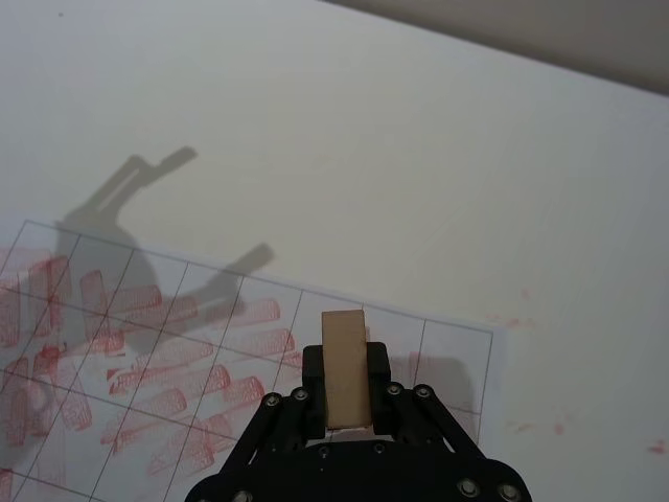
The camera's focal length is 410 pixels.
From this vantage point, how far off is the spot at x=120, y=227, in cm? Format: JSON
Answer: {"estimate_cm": 24.9}
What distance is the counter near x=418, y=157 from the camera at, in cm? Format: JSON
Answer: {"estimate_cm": 24.8}
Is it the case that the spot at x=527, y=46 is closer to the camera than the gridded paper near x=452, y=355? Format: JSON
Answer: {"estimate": false}
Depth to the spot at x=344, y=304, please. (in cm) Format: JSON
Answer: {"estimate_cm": 22.3}
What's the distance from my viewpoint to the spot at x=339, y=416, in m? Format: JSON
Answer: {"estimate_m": 0.152}
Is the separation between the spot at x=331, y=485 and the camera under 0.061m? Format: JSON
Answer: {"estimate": false}
